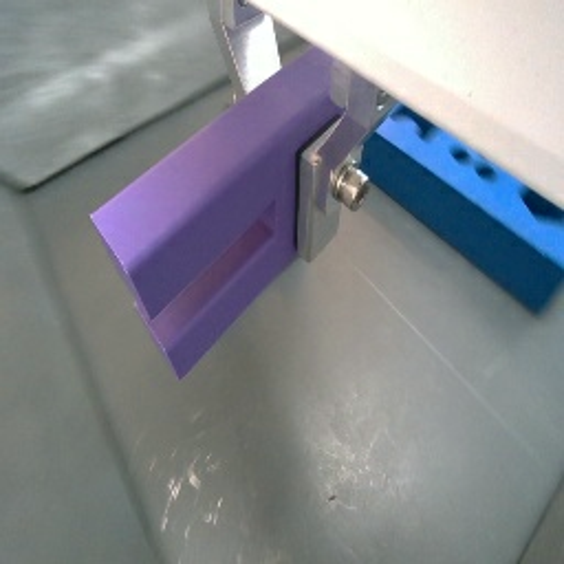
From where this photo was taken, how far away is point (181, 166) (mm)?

94 millimeters.

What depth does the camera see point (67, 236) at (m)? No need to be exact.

0.39 meters.

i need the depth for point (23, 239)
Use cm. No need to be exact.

37 centimeters.

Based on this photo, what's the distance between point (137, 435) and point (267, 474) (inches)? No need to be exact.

4 inches.

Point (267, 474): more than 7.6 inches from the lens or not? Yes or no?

Yes.

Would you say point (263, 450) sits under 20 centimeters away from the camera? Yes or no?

No.

